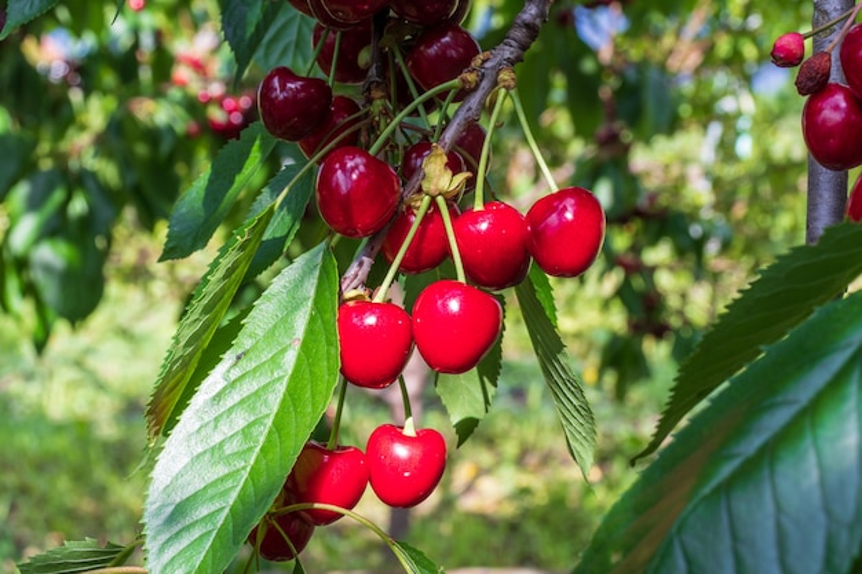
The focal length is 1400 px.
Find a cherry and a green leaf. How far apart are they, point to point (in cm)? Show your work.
Cherry: pixel (455, 325), depth ≈ 36.1 cm
Green leaf: pixel (201, 322), depth ≈ 35.5 cm
Difference in the image plane ≈ 6.4 cm
Depth difference = 36.1 − 35.5 = 0.6 cm
Distance = √(difference in the image plane² + depth difference²) = √(6.4² + 0.6²) = 6.4 cm
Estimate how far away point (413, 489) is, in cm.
37.9
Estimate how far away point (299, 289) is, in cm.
36.4
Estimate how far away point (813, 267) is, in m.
0.300
